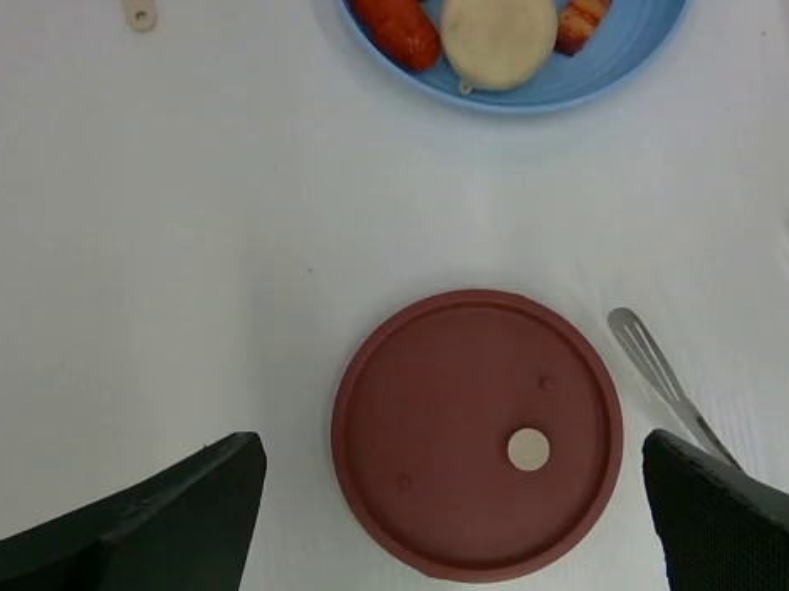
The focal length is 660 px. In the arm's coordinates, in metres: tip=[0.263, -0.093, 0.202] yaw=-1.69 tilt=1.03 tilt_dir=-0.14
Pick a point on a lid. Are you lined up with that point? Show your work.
Lid: pixel (477, 422)
Spot straight below the gripper: (440, 460)
Gap right in the picture ~ 0.018 m
Gap up in the picture ~ 0.019 m
Picture right, in the arm's axes = (cos(yaw), sin(yaw)) = (cos(-1.69), sin(-1.69)) = (-0.119, -0.993)
Picture up, in the arm's axes = (-sin(yaw), cos(yaw)) = (0.993, -0.119)
Move = gap right * picture right + gap up * picture up = 0.018 * (-0.119, -0.993) + 0.019 * (0.993, -0.119) = (0.017, -0.020) m
Goal = tip + move = (0.263, -0.093) + (0.017, -0.020) = (0.280, -0.113) m
Length of the move = sqrt(0.017**2 + (-0.020)**2) = 0.026 m
Lined up (within 0.02 m)? 0.026 >= 0.02, so no
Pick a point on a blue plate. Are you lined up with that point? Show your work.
Blue plate: pixel (645, 14)
Spot straight below the gripper: (440, 460)
Gap right in the picture ~ 0.112 m
Gap up in the picture ~ 0.243 m
Picture right, in the arm's axes = (cos(yaw), sin(yaw)) = (cos(-1.69), sin(-1.69)) = (-0.119, -0.993)
Picture up, in the arm's axes = (-sin(yaw), cos(yaw)) = (0.993, -0.119)
Move = gap right * picture right + gap up * picture up = 0.112 * (-0.119, -0.993) + 0.243 * (0.993, -0.119) = (0.228, -0.140) m
Goal = tip + move = (0.263, -0.093) + (0.228, -0.140) = (0.491, -0.233) m
Length of the move = sqrt(0.228**2 + (-0.140)**2) = 0.268 m
Lined up (within 0.02 m)? 0.268 >= 0.02, so no
